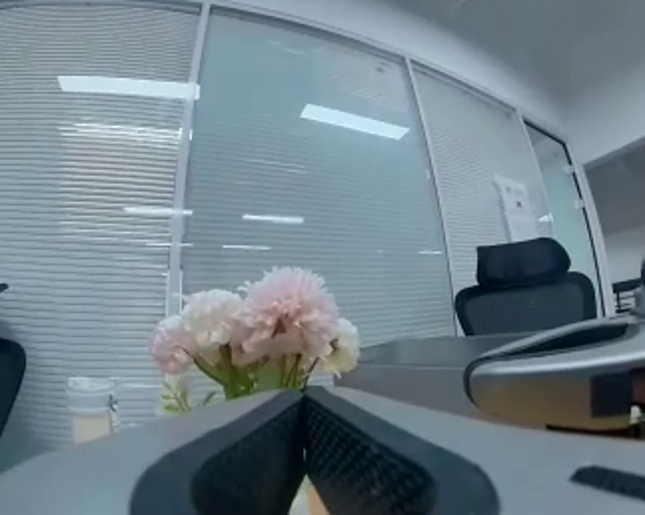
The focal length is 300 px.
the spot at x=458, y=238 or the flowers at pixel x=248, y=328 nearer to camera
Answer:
the flowers at pixel x=248, y=328
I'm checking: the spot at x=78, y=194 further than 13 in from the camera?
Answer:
yes
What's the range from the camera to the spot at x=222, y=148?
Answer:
93.7 cm
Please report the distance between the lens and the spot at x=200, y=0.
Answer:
97.9 cm
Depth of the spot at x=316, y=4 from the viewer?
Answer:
126.9 cm
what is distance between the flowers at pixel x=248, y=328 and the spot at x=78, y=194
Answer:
89.1 cm
